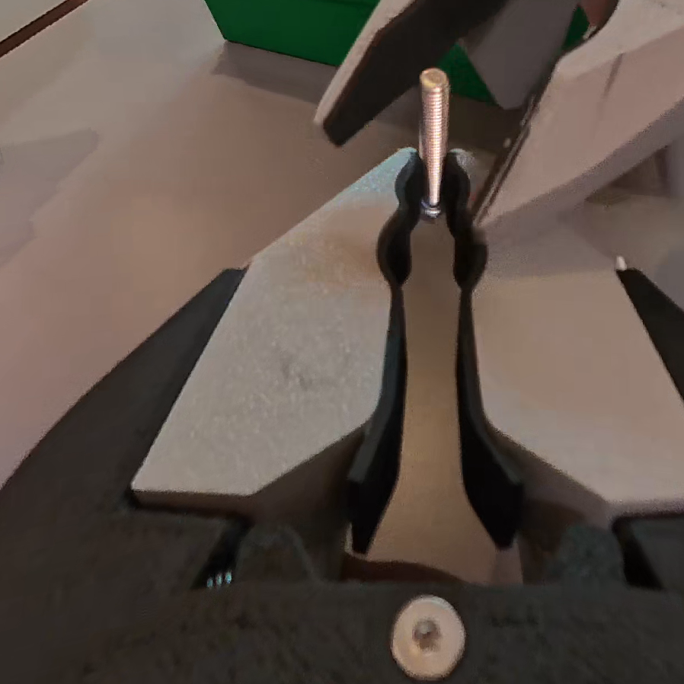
**Tell me the distance from the camera to the spot at pixel (671, 489). (in cm)**
6.5

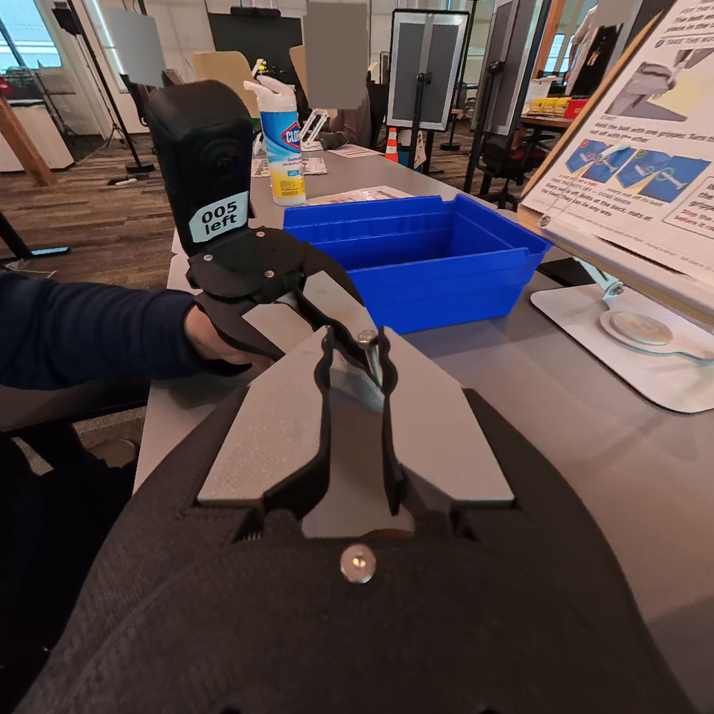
**Tell me the distance from the camera to the spot at pixel (6, 147). (in cm)**
365.9

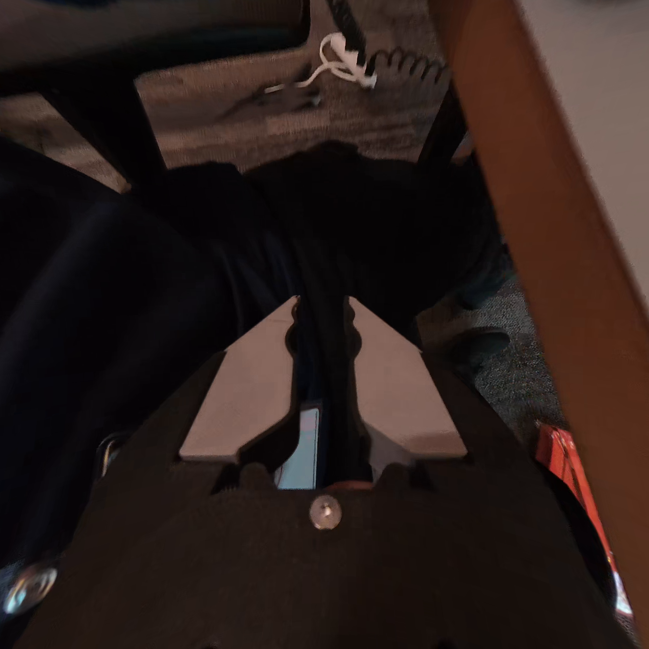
**Tell me the distance from the camera to the spot at pixel (460, 30). (in cm)**
9.8

